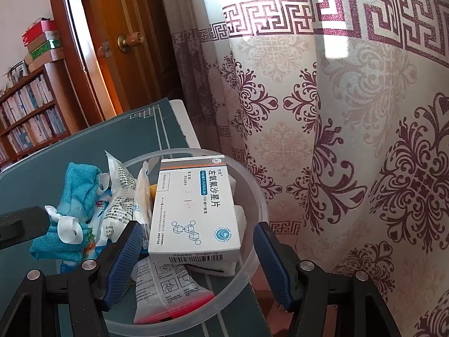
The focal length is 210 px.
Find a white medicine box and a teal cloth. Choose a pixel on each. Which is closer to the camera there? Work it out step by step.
White medicine box: pixel (193, 227), depth ≈ 14.1 cm
Teal cloth: pixel (79, 197), depth ≈ 16.4 cm
Depths: 14.1 < 16.4
Closer: white medicine box
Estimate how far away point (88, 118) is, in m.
1.359
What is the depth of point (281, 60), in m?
0.217
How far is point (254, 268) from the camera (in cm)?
12.9
